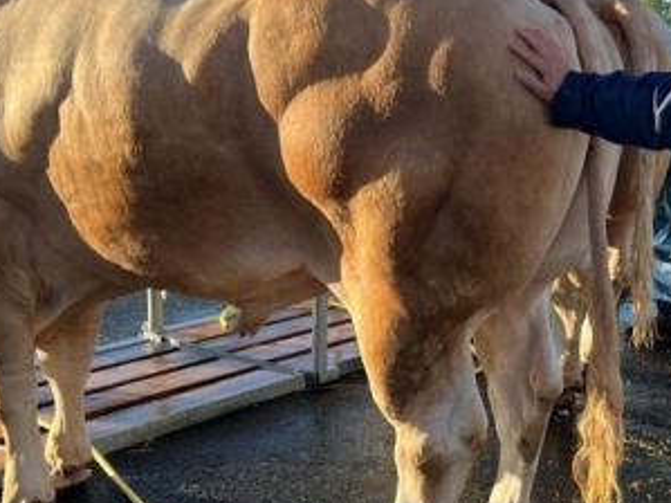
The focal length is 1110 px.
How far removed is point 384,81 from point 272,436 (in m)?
2.62

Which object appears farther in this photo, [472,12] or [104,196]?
[104,196]

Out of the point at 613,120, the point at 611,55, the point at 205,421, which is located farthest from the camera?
the point at 205,421

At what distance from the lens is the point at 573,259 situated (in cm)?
326

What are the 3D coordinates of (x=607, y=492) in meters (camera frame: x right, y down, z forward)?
(0.79, 0.71, 3.17)

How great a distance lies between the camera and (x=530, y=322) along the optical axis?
356 centimetres

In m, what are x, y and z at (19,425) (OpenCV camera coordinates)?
(-1.08, 0.60, 4.06)

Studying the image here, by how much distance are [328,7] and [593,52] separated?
2.48 feet

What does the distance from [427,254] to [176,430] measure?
2.60 m

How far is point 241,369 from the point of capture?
5799 millimetres

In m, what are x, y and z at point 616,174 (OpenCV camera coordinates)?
(0.87, -0.24, 3.37)

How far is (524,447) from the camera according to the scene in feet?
12.0

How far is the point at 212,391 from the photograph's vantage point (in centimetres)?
546

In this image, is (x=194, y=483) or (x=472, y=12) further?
(x=194, y=483)

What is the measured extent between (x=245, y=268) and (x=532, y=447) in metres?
1.16

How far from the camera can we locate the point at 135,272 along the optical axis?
11.7ft

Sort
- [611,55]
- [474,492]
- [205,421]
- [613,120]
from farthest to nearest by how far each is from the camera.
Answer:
1. [205,421]
2. [474,492]
3. [611,55]
4. [613,120]

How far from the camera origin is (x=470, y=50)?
2.76m

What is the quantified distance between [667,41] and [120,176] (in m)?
1.82

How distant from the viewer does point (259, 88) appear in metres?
2.99

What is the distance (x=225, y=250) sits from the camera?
3.28 metres

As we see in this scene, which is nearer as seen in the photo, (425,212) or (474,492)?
(425,212)

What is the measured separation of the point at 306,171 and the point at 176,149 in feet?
1.39
